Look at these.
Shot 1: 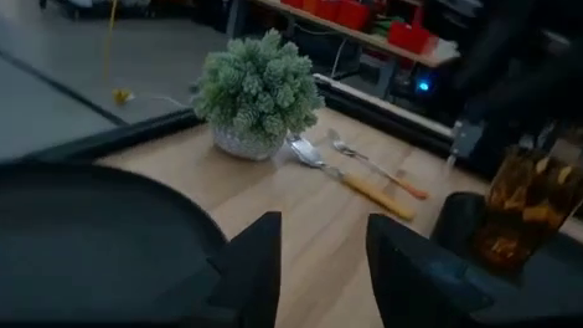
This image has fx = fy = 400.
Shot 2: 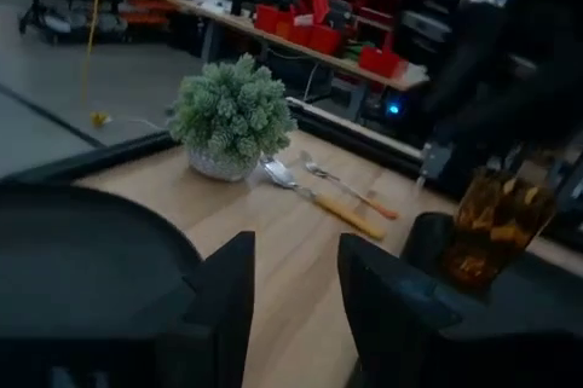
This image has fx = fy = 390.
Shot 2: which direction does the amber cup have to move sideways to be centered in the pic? Left.
